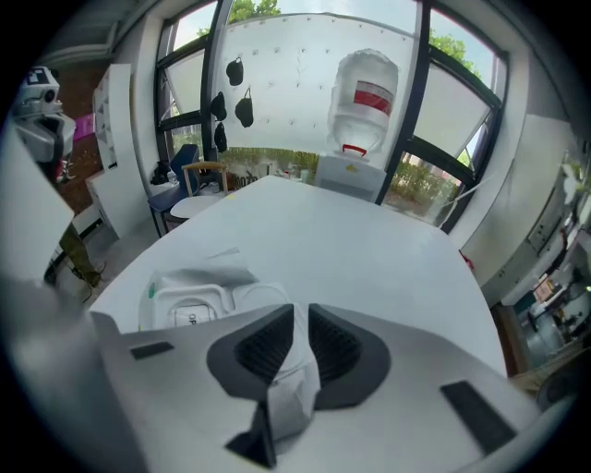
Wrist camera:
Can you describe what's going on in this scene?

A gripper with black fingers is over a white table, with some whitish items lying near it. Beyond the table are a large water bottle on a dispenser, a couple of chairs and tall windows with greenery outside. Dark items hang on the pale panel between the window frames.

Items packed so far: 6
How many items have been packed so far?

6 items

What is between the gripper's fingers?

Something whitish and crumpled, like paper or plastic

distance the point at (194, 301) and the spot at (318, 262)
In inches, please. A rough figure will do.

around 7 inches

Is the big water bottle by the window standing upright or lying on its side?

Upside down, upright on its dispenser

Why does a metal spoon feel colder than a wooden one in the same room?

Metal conducts heat away from your hand faster than wood does.

